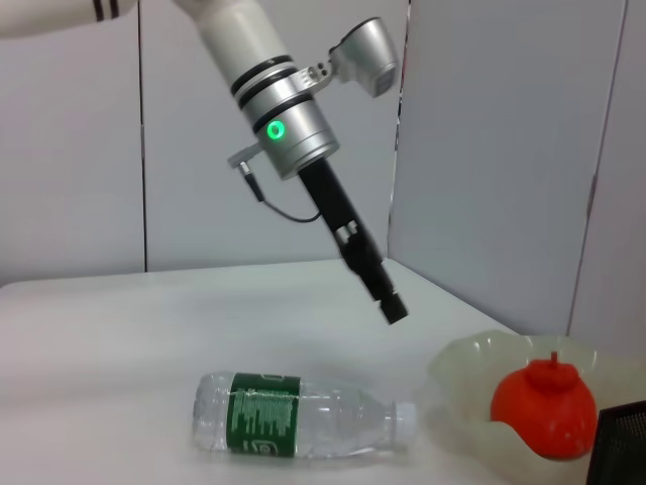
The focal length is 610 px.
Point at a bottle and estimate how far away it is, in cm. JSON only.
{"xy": [245, 413], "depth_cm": 47.8}
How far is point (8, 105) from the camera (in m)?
0.808
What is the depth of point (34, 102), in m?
0.818
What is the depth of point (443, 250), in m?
0.923
